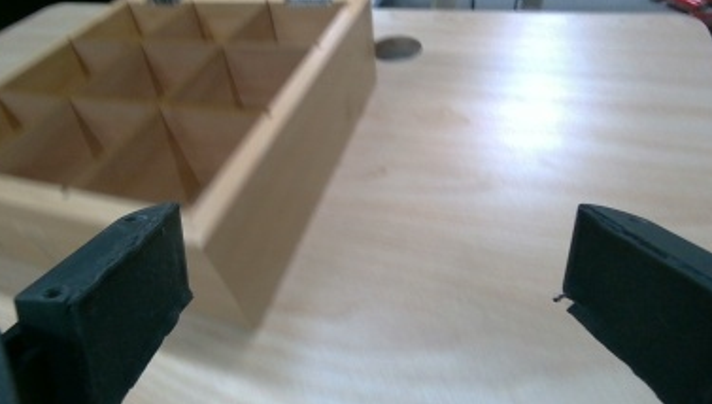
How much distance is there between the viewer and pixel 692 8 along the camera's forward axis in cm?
168.7

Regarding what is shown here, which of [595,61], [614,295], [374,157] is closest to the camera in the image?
[614,295]

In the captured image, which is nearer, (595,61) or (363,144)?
(363,144)

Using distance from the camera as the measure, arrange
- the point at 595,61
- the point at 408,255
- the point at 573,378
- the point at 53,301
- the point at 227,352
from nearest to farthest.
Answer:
the point at 53,301
the point at 573,378
the point at 227,352
the point at 408,255
the point at 595,61

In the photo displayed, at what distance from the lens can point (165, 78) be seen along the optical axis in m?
0.294

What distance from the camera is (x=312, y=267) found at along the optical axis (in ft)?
0.745

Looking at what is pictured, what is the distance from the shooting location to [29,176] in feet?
0.737

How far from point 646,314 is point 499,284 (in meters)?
0.140

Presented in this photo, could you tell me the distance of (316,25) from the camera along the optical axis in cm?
30.9

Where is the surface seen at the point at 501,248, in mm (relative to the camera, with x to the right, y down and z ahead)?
(77, 25, 222)

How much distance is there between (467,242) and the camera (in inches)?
8.93

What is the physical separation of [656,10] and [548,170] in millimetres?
1981

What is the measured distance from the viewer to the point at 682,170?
243 mm

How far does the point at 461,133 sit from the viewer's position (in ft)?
0.946

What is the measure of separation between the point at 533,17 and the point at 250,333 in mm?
374

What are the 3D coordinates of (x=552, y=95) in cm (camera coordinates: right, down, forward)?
(14.4, -7.9, 30.4)

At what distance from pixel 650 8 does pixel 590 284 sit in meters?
2.179

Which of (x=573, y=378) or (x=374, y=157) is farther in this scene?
(x=374, y=157)

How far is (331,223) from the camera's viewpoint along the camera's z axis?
0.247 m

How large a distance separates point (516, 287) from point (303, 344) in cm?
10.8

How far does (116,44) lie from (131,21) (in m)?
0.085

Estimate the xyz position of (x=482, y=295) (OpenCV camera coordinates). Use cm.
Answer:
(6.2, 4.6, 20.5)
